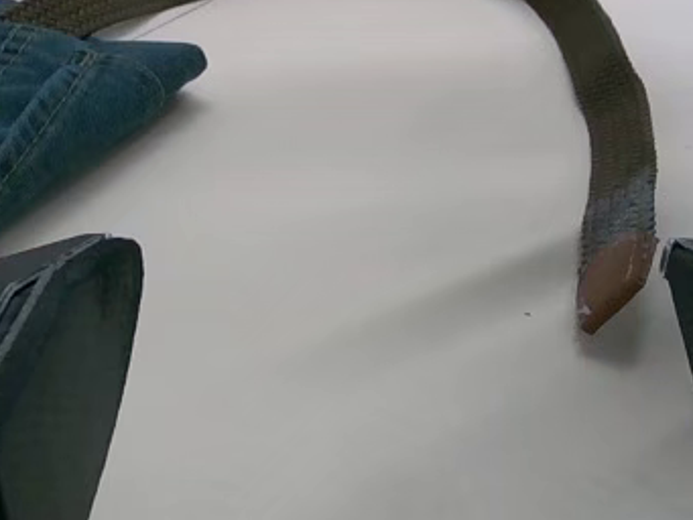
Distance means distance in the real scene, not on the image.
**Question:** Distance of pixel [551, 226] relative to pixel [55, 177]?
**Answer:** About 0.176 m, straight-line.

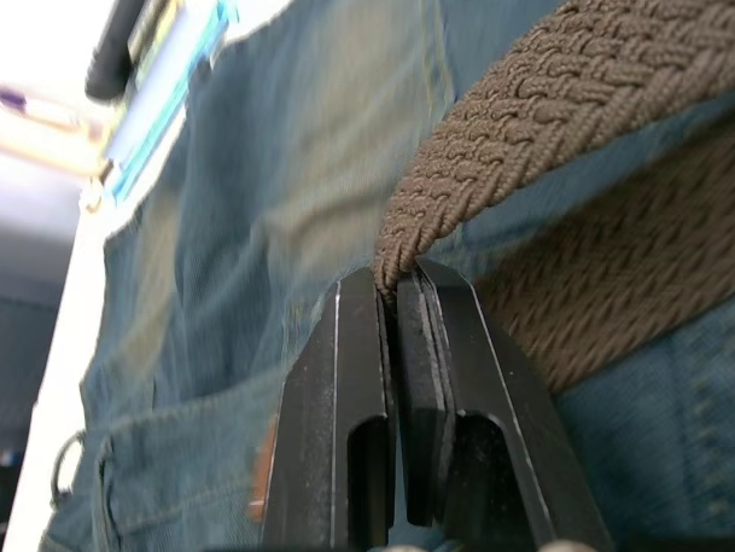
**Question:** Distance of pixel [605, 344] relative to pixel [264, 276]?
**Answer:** About 0.171 m, straight-line.

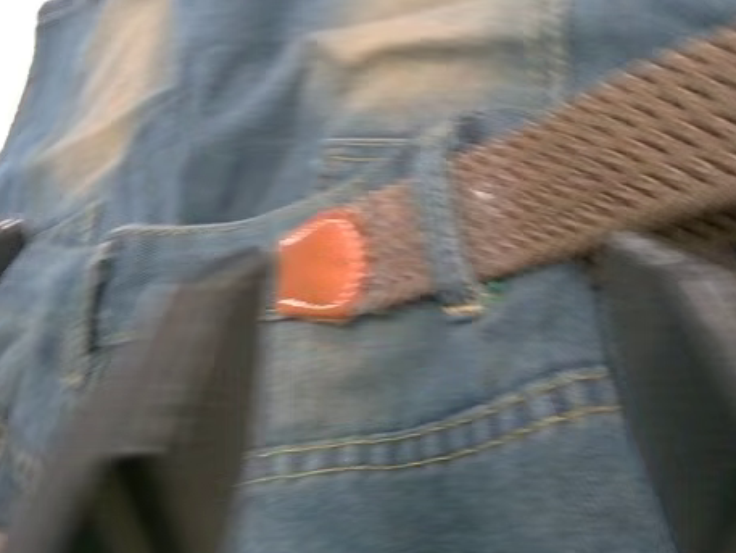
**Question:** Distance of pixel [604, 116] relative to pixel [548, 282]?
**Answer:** About 0.040 m, straight-line.

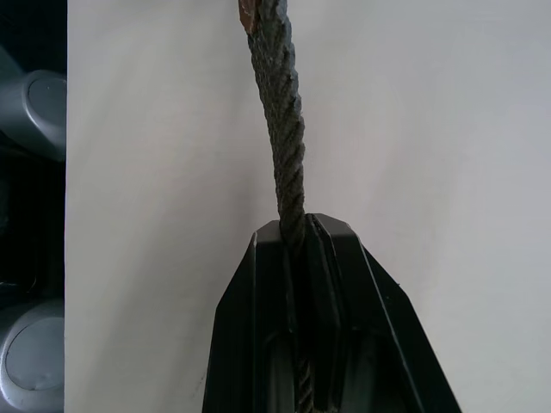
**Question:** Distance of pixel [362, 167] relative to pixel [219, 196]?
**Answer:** About 0.070 m, straight-line.

